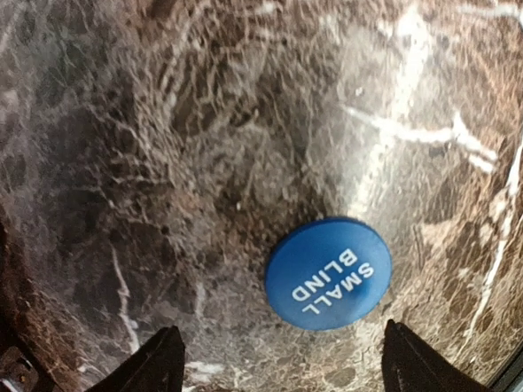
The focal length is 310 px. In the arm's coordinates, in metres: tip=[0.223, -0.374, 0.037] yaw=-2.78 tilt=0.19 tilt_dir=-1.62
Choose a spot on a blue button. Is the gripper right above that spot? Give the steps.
Blue button: at (330, 270)
Spot straight below the gripper: (279, 314)
Error right in the image ~ 0.018 m
Error up in the image ~ 0.019 m
Image right, in the arm's axes = (cos(yaw), sin(yaw)) = (cos(-2.78), sin(-2.78)) = (-0.935, -0.354)
Image up, in the arm's axes = (-sin(yaw), cos(yaw)) = (0.354, -0.935)
Move = error right * image right + error up * image up = 0.018 * (-0.935, -0.354) + 0.019 * (0.354, -0.935) = (-0.010, -0.024) m
Goal = tip + move = (0.223, -0.374) + (-0.010, -0.024) = (0.213, -0.398) m
Length of the move = sqrt((-0.010)**2 + (-0.024)**2) = 0.026 m
Lined up (within 0.02 m)? 0.026 >= 0.02, so no
